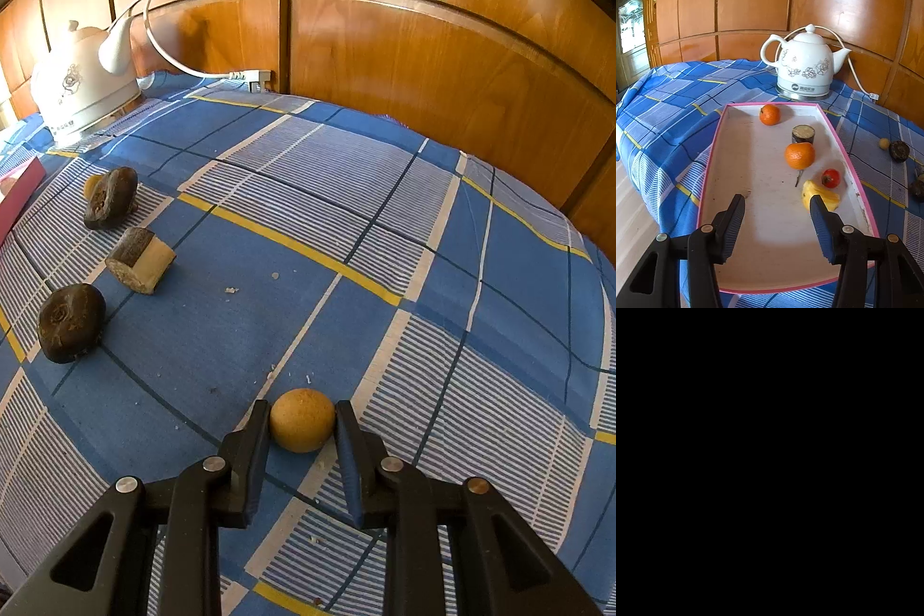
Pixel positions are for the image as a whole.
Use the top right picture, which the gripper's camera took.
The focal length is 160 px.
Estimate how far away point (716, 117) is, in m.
0.285
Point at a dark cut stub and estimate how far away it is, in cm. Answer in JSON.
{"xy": [803, 134], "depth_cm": 23.9}
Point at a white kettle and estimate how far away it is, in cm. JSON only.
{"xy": [805, 66], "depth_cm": 31.7}
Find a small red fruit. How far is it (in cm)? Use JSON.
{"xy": [831, 178], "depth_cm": 19.1}
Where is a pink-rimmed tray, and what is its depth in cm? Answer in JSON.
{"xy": [708, 172], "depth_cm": 18.2}
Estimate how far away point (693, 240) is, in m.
0.063
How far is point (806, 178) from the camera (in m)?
0.214
